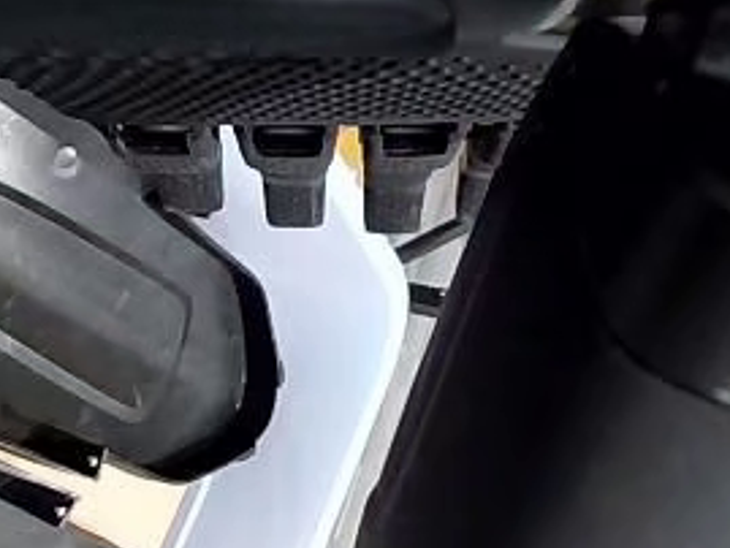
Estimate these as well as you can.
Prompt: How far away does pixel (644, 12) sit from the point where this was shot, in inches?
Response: 2.5

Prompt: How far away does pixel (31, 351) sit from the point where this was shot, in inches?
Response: 13.7

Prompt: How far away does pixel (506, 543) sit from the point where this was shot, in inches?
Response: 3.0

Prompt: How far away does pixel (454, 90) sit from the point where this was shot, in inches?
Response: 3.5

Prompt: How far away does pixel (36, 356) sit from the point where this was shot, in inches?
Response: 13.9

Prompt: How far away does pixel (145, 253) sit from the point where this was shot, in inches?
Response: 15.2

